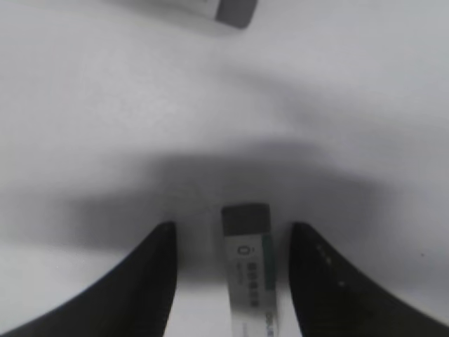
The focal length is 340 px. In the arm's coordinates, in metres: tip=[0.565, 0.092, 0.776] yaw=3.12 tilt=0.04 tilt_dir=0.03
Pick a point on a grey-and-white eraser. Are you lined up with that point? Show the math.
Grey-and-white eraser: at (249, 277)
Where the gripper would land: (231, 247)
Error right in the image ≈ 0.006 m
Error up in the image ≈ -0.006 m
Image right, in the arm's axes = (cos(yaw), sin(yaw)) = (cos(3.12), sin(3.12)) = (-1.000, 0.022)
Image up, in the arm's axes = (-sin(yaw), cos(yaw)) = (-0.022, -1.000)
Move = error right * image right + error up * image up = 0.006 * (-1.000, 0.022) + (-0.006) * (-0.022, -1.000) = (-0.006, 0.006) m
New position = tip + move = (0.565, 0.092) + (-0.006, 0.006) = (0.559, 0.098) m
Distance to move = sqrt((-0.006)^2 + 0.006^2) = 0.008 m
Lined up (within 0.02 m)? 0.008 < 0.02, so yes
